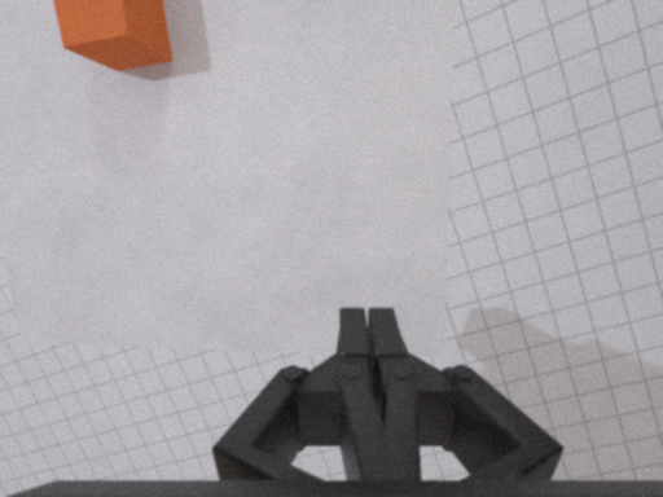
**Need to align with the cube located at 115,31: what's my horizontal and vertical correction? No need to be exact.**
Lining up the fingers on the cube located at 115,31 means moving them 107mm left and 100mm up.

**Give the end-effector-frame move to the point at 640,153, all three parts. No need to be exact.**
To land the fingertips on the point at 640,153, translate the gripper 131mm right, 50mm up and 69mm forward.

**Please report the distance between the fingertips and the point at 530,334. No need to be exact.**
Right now, the point at 530,334 is 113mm from the gripper tips.

